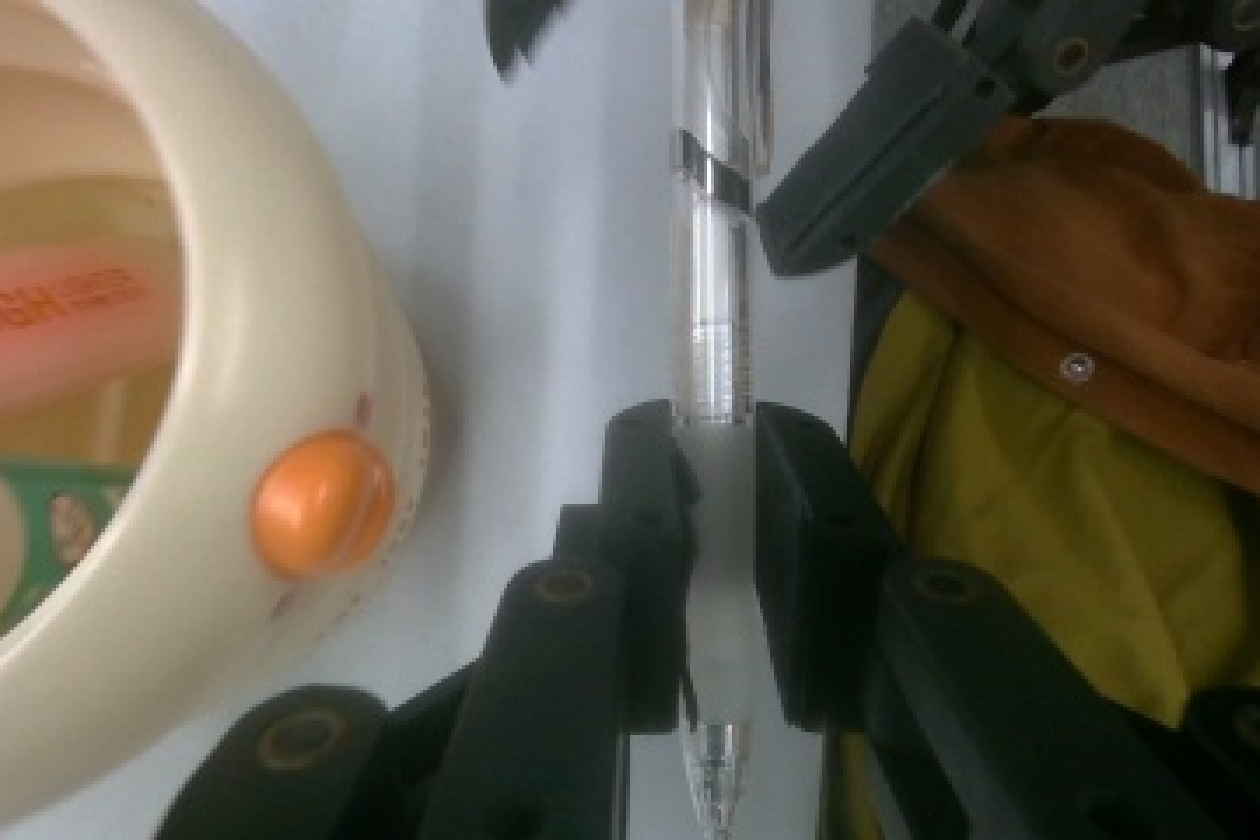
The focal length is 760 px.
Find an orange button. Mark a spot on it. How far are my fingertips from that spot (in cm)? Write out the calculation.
Where the fingertips would meet: pixel (705, 470), depth ≈ 11.4 cm
Orange button: pixel (320, 505), depth ≈ 7.9 cm
Ahead = object depth − fingertip depth = 7.9 − 11.4 = -3.5 cm
Right of the fingertips ≈ -4.3 cm
Down from the fingertips ≈ 0.1 cm
Straight-line distance = √(ahead² + right² + down²) = √((-3.5)² + (-4.3)² + 0.1²) = 5.5 cm
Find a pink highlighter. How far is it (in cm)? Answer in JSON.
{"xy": [19, 323], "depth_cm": 10.8}
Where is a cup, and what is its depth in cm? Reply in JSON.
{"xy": [250, 351], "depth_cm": 7.7}
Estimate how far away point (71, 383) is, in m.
0.118
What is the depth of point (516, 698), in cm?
5.6
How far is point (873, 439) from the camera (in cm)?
26.9
